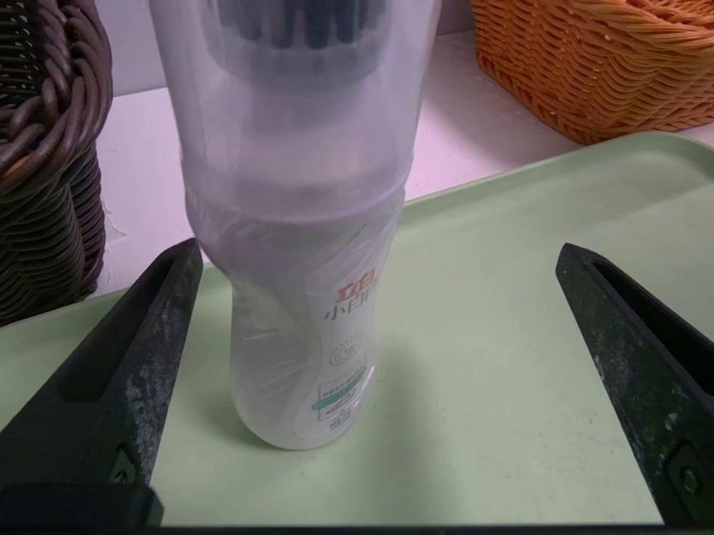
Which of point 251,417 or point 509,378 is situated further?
point 509,378

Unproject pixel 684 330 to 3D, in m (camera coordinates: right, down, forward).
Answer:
(0.059, 0.011, 0.088)

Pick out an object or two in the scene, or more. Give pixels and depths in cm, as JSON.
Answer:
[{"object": "upright bottle", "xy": [303, 222], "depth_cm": 7.3}]

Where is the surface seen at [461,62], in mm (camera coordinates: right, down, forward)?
(75, -148, 349)

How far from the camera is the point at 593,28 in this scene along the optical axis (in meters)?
0.225

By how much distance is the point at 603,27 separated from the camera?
0.220m

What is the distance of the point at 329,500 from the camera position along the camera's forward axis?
15.3cm

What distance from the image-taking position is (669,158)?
28.1cm

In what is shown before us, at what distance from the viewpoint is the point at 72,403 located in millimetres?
70

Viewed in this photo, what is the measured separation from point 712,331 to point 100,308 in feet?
0.825

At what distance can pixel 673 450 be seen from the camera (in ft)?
0.262

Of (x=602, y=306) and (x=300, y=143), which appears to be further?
(x=602, y=306)

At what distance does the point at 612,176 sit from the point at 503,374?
151 millimetres

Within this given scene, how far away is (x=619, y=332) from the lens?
9.6cm

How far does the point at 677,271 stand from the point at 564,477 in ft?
0.406

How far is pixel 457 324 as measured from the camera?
0.200m

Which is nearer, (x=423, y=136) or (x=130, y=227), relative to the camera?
(x=130, y=227)

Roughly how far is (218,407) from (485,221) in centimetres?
15.3
